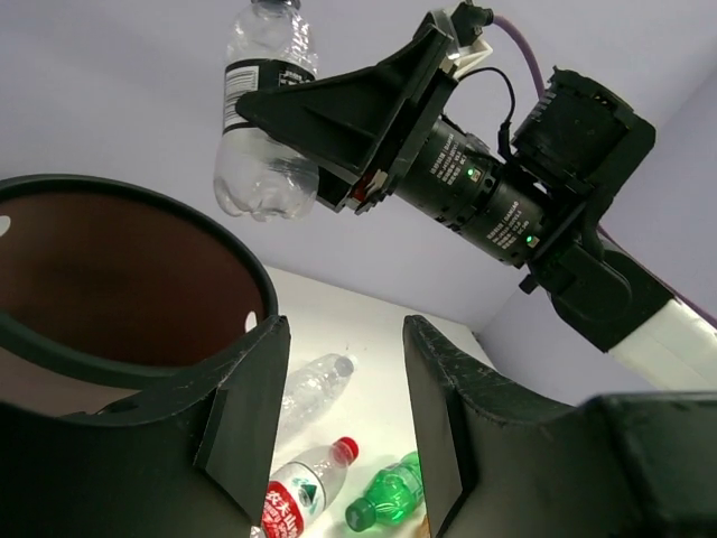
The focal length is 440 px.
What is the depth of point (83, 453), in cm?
4.6
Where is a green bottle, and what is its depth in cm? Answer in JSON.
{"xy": [392, 498], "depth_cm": 49.4}
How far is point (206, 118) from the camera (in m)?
0.675
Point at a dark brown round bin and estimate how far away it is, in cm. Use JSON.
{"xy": [126, 288], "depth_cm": 36.8}
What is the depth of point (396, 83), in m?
0.236
